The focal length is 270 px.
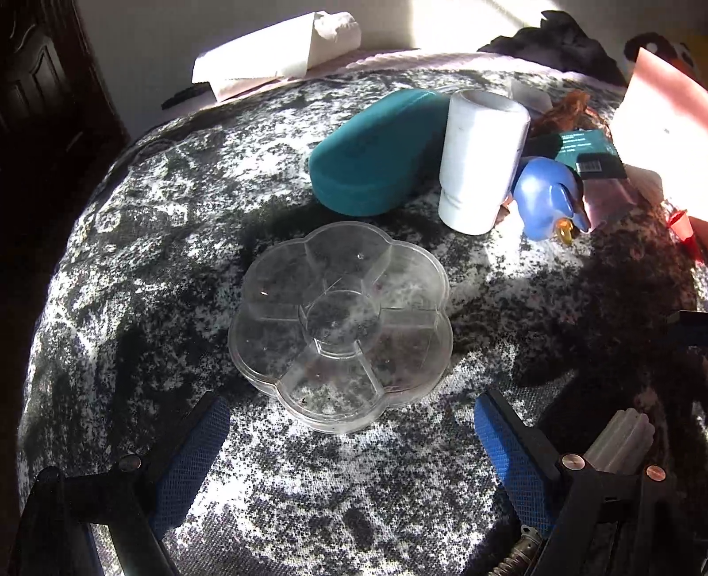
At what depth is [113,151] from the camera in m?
0.48

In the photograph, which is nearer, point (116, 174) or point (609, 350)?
point (609, 350)

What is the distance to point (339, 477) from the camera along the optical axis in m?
0.11

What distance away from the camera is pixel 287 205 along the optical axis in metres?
0.19

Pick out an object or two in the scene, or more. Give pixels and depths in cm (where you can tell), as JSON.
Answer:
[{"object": "black-and-white speckled cloth", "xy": [133, 248], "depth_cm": 18.1}, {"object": "dark green packet", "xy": [584, 153], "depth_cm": 16.7}, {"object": "white cylindrical bottle", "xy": [480, 164], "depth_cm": 13.5}, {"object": "teal case", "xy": [376, 151], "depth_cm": 17.0}, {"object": "blue bird toy", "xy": [551, 197], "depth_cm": 14.3}, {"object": "clear flower-shaped divided container", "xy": [341, 324]}]

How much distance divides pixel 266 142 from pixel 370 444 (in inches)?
9.13

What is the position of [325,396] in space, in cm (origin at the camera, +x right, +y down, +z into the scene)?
(-1.2, 4.3, 12.8)

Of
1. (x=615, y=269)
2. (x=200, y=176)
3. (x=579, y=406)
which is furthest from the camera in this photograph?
(x=200, y=176)

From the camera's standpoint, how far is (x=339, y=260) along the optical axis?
0.491 feet

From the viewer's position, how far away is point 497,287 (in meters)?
0.15

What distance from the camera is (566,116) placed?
181mm

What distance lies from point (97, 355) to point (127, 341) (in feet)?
0.09

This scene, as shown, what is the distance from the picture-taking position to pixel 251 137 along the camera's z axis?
23.8 cm

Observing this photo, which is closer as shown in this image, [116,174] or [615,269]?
[615,269]

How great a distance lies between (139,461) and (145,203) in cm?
21.9

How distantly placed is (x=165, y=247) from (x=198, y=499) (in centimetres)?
15.3

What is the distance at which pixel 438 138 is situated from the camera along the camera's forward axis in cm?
19.2

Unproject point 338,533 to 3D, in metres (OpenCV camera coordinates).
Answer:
(-0.006, 0.094, 0.098)
